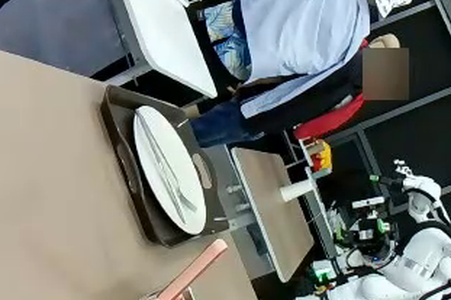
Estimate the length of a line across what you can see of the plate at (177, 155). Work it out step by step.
True size ≈ 25.0 cm
Opposite edges: (144, 107), (194, 234)
Size in the image = √((194 − 144)² + (234 − 107)²) = 136 px
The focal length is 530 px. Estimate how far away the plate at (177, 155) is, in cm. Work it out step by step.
Distance from the camera = focal length × true size / size in the image = 530 × 25.0 / 136 = 97.4 cm
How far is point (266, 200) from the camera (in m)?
2.248
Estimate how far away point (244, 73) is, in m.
2.053
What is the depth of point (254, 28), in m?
1.925
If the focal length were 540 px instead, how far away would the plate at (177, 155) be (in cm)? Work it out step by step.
Distance from the camera = focal length × true size / size in the image = 540 × 25.0 / 136 = 99.3 cm
